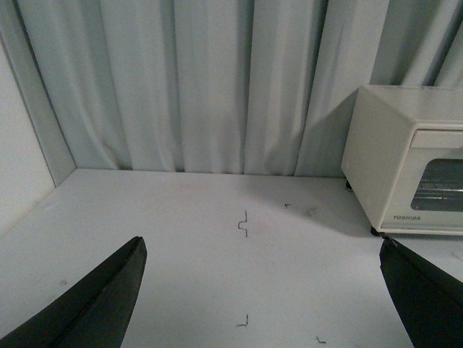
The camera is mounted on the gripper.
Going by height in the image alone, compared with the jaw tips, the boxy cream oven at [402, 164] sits higher.
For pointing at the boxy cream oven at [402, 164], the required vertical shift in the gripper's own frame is down.
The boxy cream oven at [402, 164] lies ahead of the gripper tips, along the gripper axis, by 10 in.
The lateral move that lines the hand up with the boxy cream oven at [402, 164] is 9 in to the right.
